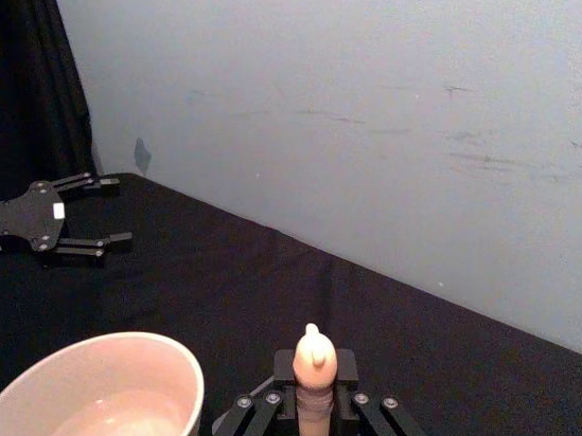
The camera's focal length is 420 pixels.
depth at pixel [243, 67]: 55 cm
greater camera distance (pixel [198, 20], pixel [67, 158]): pixel [67, 158]
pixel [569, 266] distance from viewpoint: 36 cm
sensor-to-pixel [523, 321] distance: 41 cm
